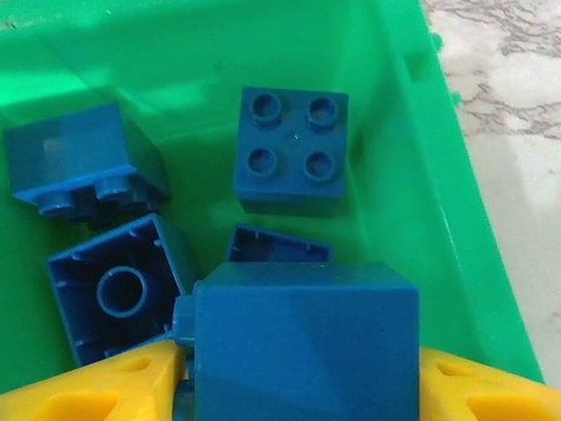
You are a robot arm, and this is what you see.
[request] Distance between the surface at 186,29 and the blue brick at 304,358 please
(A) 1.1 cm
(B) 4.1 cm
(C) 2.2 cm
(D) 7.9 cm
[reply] (D)
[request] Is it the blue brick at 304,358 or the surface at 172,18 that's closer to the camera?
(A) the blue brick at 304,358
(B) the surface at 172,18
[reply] (A)
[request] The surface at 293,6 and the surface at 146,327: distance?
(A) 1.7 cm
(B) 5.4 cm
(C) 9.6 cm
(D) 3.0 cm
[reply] (C)
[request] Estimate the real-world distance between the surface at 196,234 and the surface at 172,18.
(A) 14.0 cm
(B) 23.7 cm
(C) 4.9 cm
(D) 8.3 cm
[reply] (D)
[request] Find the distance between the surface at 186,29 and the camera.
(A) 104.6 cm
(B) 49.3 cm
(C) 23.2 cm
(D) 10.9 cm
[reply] (D)
